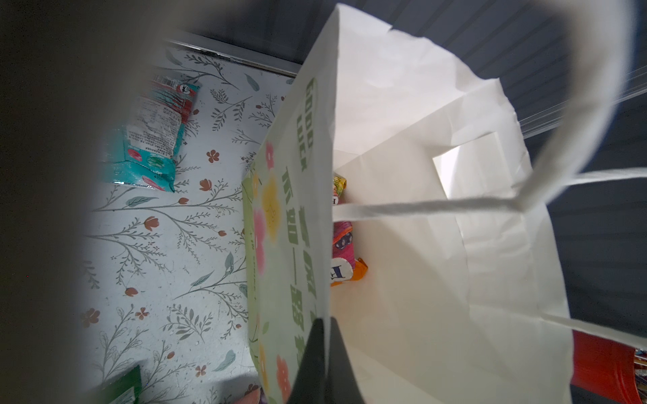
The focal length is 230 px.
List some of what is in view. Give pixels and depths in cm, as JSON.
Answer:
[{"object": "pink-and-orange packet", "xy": [341, 241], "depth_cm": 27.8}]

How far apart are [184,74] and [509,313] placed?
0.449 meters

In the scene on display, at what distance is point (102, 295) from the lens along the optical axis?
0.817 feet

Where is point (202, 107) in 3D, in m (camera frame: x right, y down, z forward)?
(-0.172, -0.126, 0.322)

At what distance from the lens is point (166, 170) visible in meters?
0.268

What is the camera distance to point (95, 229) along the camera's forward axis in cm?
25.6

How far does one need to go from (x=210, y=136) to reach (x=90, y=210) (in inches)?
6.11

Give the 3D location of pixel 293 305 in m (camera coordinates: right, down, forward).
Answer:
(-0.015, 0.048, 0.114)

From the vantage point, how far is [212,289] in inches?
11.40

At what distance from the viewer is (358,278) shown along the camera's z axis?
0.939 ft

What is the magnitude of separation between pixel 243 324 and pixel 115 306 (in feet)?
0.462

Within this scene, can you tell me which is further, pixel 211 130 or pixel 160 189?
pixel 211 130

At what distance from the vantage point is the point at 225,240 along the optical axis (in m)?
0.305

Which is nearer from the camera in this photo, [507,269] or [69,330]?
[507,269]

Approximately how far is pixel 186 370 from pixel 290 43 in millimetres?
460

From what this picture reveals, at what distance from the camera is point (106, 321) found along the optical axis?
0.809 ft

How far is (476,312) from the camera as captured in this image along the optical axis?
198 mm

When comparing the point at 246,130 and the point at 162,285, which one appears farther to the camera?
the point at 246,130
